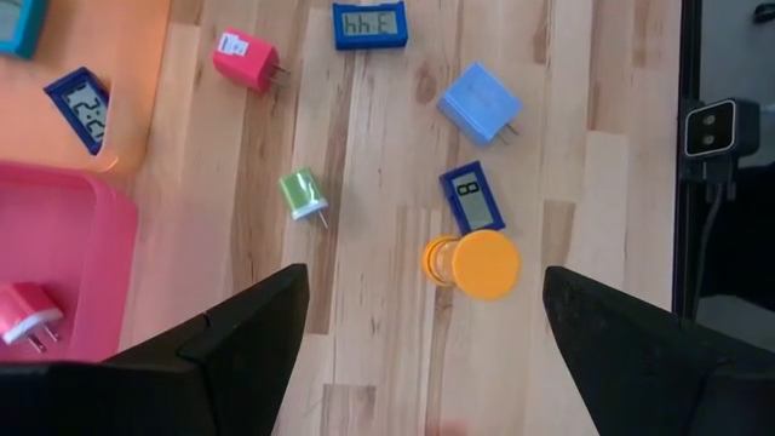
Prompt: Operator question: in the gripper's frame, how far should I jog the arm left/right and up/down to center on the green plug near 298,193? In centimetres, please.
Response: 8.1 to the left and 2.7 down

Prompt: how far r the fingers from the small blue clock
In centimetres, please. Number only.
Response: 23.9

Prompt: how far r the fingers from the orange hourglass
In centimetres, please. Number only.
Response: 14.1

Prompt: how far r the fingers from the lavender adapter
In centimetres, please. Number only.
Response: 25.5

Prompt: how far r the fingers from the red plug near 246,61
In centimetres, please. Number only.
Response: 26.6

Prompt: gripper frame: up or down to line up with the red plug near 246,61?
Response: up

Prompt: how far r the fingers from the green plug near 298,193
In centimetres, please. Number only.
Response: 21.3

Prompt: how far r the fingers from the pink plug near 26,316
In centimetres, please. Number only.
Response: 31.5

